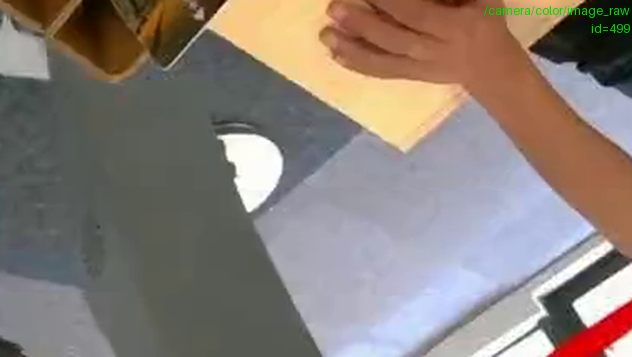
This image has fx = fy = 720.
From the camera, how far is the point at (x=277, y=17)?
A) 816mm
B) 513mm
B)
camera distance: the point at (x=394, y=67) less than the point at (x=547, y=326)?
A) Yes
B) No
A)
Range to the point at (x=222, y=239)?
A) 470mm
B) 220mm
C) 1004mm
C)
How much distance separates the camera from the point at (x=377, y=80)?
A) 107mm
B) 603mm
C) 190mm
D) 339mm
B)
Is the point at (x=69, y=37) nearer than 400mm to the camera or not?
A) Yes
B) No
A)
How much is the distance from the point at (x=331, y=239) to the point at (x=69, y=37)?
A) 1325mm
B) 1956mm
B)
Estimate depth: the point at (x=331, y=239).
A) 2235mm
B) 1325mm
A)
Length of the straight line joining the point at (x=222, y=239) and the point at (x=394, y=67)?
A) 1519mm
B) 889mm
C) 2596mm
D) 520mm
D)
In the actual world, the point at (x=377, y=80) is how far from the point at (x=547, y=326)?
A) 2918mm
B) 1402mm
A)
